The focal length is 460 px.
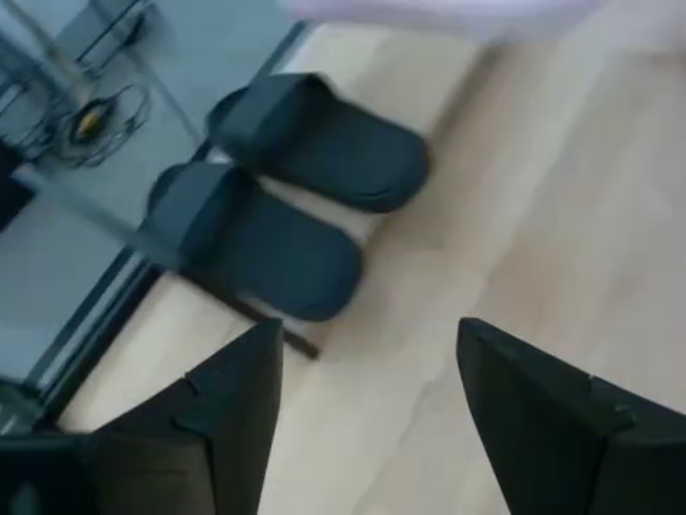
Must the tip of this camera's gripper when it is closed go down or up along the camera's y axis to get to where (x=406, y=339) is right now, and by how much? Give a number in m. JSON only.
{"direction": "down", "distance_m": 0.045}

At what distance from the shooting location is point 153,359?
441 mm

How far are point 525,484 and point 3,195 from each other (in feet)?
8.775

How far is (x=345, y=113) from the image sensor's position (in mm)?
409

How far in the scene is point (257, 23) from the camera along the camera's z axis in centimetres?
228.1

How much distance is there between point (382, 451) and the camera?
335 millimetres

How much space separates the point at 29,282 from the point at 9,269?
18.8 centimetres

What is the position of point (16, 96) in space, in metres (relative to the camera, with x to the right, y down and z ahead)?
(-1.742, -0.857, 2.407)

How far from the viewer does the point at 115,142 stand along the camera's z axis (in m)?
2.220

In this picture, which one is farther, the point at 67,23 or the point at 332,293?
the point at 67,23

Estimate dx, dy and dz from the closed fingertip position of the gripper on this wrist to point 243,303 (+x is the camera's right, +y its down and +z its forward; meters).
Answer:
(-0.069, 0.009, 0.174)

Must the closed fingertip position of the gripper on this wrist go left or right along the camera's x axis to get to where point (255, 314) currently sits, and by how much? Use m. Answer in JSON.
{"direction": "left", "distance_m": 0.064}

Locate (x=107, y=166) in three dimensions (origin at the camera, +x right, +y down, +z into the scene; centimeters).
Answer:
(-111.0, -42.8, 214.9)

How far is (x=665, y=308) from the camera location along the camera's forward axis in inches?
12.51

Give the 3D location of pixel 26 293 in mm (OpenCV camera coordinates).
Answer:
(-1363, 157, 1940)

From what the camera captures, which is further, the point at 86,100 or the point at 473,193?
the point at 86,100

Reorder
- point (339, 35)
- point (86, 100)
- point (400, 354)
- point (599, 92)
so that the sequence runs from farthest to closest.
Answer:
point (86, 100), point (339, 35), point (599, 92), point (400, 354)

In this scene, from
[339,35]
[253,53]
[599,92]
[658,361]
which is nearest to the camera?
[658,361]

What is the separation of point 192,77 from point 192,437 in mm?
2480

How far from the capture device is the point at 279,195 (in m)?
0.402

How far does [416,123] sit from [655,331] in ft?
0.779

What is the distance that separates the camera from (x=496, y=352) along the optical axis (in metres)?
0.086

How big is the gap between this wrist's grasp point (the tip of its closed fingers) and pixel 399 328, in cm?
27.0

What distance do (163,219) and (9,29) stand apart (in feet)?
8.984

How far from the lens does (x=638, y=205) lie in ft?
1.170

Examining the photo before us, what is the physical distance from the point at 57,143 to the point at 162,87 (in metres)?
0.643
